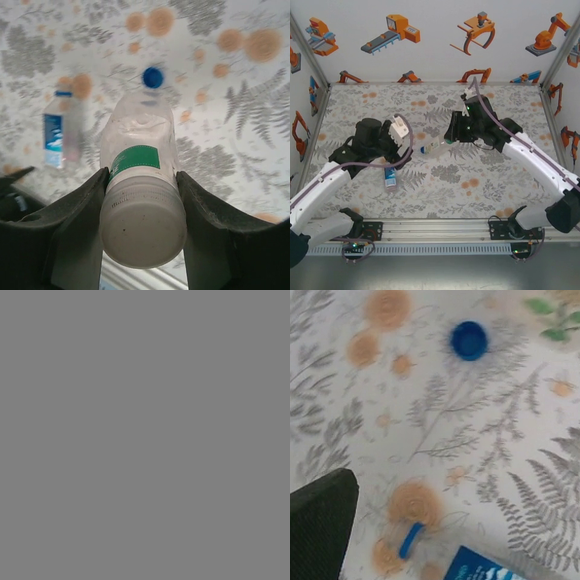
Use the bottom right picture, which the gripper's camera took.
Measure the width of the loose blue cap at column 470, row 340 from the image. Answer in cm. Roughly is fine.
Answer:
3 cm.
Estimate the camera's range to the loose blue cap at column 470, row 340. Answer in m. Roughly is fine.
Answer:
0.33 m.
